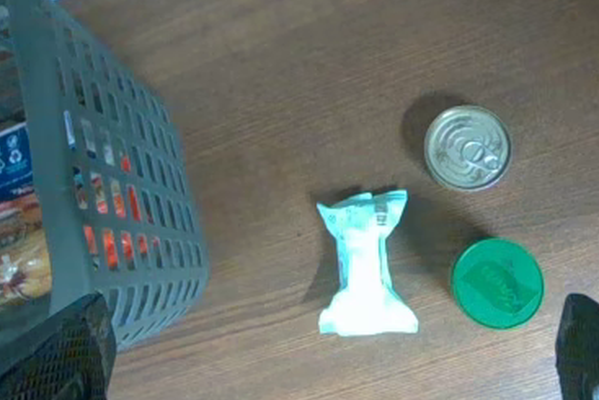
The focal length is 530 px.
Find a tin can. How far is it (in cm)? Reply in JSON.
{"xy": [467, 137], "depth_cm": 46.7}
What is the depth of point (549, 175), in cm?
47.9
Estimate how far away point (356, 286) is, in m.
0.44
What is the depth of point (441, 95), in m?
0.51
